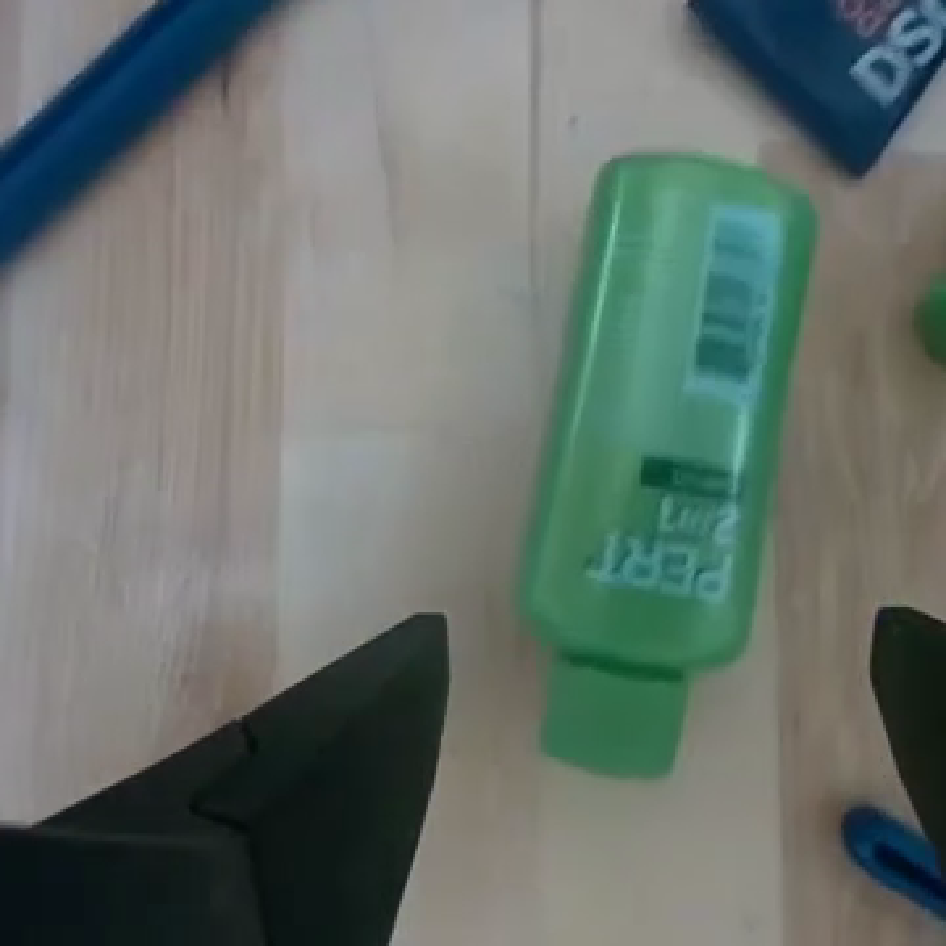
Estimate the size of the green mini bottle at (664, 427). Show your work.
True span ≈ 9.8 cm
Edges: (606, 774), (709, 160)
Span in the image = sqrt((709 - 606)^2 + (774 - 160)^2) = 623 px
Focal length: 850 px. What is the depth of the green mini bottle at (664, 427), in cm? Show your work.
Distance = focal length * true span / span in the image = 850 * 9.8 / 623 = 13.4 cm
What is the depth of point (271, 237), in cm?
15.1
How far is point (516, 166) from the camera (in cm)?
15.9
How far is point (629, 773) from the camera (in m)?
0.136
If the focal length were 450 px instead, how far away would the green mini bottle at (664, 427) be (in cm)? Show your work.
Distance = focal length * true span / span in the image = 450 * 9.8 / 623 = 7.1 cm
